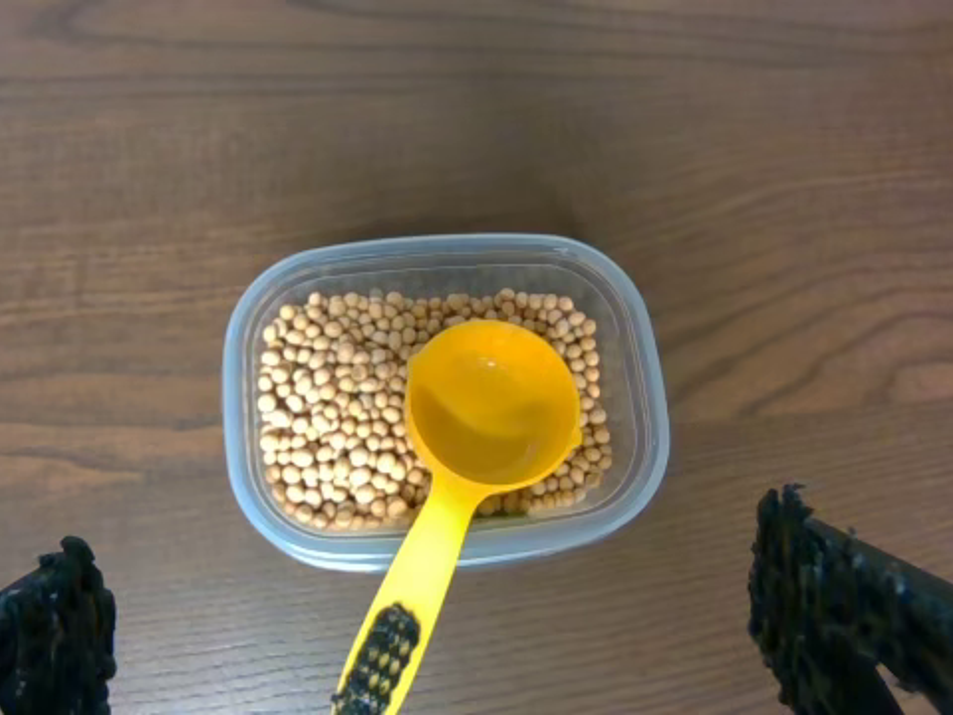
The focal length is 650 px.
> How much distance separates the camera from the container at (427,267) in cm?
25.6
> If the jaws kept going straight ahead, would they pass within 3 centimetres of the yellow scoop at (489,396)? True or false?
False.
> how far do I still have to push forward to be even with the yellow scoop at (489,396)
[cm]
14.8
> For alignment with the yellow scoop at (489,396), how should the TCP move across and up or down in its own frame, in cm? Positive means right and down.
(+3.1, +4.7)
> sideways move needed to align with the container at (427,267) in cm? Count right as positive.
+0.7
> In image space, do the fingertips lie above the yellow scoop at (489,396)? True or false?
False.
